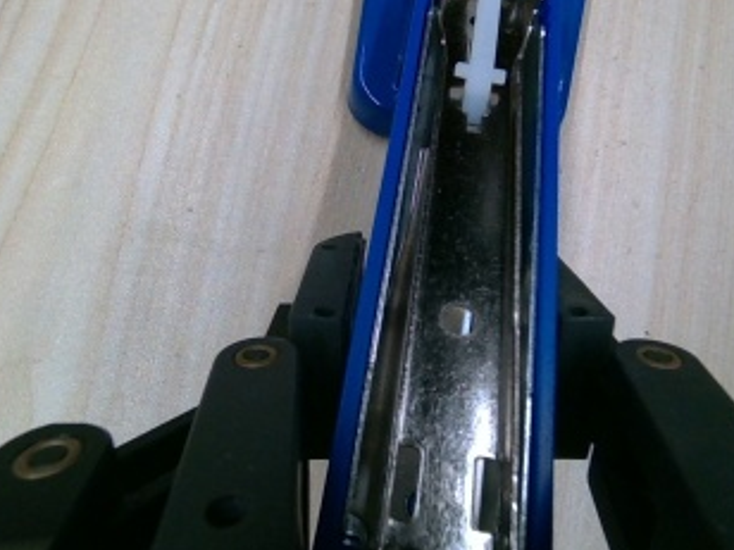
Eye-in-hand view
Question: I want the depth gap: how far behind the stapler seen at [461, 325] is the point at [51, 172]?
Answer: 5.2 cm

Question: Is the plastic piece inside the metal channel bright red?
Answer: No, the plastic piece inside the metal channel is white.

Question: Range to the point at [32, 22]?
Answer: 13.0 cm

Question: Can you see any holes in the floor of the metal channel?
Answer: Yes, there are holes in the floor of the metal channel.

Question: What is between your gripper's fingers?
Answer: An open stapler is between your gripper's two fingers.

